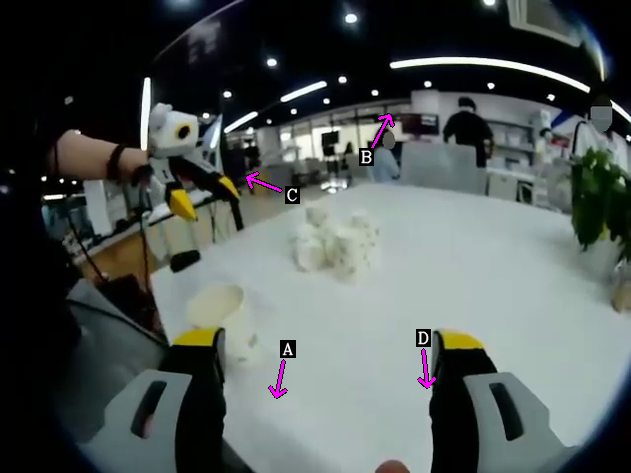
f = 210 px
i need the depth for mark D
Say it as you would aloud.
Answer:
Sixteen centimetres
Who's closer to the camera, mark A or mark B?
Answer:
Mark A
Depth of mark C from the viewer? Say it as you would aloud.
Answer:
Four hundred ninety-one centimetres
